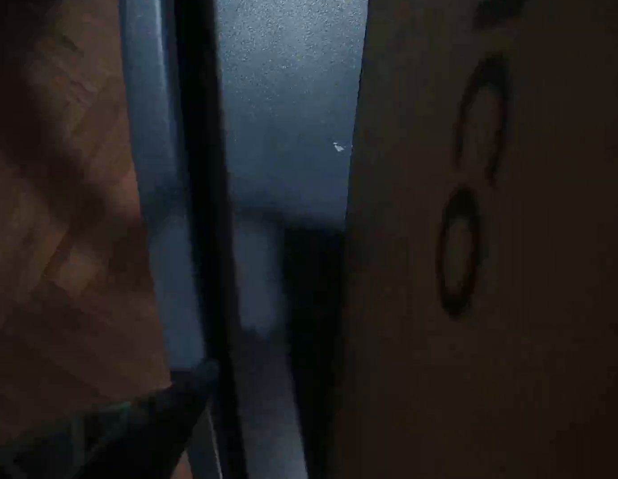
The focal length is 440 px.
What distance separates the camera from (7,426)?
48.30 inches

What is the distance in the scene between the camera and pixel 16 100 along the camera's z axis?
0.944 m

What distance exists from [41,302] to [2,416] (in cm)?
45.2

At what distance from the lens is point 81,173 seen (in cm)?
99.6

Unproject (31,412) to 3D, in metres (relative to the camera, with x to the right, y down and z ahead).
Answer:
(-0.818, 0.494, 1.206)

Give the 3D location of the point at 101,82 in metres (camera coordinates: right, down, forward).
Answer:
(-0.447, -0.337, 0.937)

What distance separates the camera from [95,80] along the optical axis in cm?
93.5

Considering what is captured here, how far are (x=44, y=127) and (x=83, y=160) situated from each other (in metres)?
0.113

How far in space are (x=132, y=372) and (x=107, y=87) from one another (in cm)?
71.5

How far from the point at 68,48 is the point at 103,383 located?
33.02 inches

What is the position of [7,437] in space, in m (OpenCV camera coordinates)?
(-0.940, 0.593, 1.237)

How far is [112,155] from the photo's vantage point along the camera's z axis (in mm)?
986

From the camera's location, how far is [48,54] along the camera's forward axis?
3.007 ft

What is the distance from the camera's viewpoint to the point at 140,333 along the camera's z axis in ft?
3.684

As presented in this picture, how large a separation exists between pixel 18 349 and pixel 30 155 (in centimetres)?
53.0

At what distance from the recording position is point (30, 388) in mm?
1178

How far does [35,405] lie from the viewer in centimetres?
119.7
